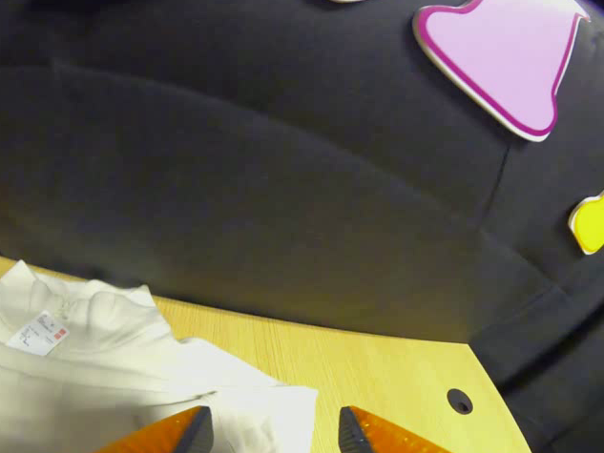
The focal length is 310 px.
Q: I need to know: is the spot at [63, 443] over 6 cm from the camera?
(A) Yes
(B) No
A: (A)
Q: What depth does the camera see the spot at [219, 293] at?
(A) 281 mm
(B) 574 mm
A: (A)
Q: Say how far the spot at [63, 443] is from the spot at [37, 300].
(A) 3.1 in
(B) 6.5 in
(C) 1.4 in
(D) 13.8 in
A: (B)
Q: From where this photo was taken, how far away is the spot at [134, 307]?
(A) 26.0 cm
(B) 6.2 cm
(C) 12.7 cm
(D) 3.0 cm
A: (A)
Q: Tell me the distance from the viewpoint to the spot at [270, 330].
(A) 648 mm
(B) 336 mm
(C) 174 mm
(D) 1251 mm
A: (B)
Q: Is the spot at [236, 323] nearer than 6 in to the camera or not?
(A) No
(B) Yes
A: (A)
